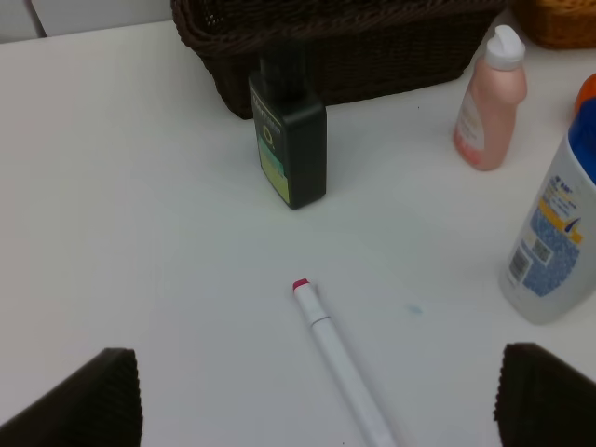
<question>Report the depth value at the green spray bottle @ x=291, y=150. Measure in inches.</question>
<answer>16.3 inches.</answer>
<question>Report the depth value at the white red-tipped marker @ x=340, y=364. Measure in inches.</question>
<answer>15.6 inches.</answer>
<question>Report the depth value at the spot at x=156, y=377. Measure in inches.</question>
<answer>15.6 inches.</answer>
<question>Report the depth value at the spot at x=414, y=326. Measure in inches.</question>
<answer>16.3 inches.</answer>
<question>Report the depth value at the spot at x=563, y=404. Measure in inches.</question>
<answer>3.7 inches.</answer>
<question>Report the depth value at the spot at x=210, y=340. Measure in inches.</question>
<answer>16.2 inches.</answer>
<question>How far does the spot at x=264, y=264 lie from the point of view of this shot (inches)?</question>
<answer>17.6 inches.</answer>
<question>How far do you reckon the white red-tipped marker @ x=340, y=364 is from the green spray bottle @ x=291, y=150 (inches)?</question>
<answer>6.2 inches.</answer>
